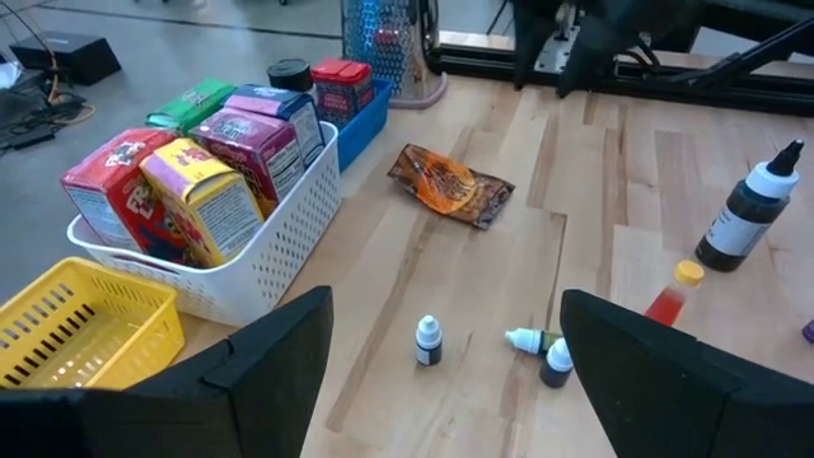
For alignment with the white bin at (230, 293), would you move the gripper left or right?
1) right
2) left
2)
Is the orange-brown packet positioned less than 5.3 inches from the arm's fingertips?
1) Yes
2) No
2)
Please estimate how far the blue bin at (358, 134) lies ahead of the gripper tips along its pointing axis.
1) 15.5 inches
2) 7.4 inches
1)
Find the left/right offset of the tall dark bottle relative to the tips of the gripper.
1) right 9.6 inches
2) left 9.6 inches
1)
Estimate the distance from the camera to the tall dark bottle.
1) 5.9 inches
2) 11.8 inches
3) 3.0 inches
2)
so is the blue bin at (358, 134) left of the tool tip or what
1) Yes
2) No
1)
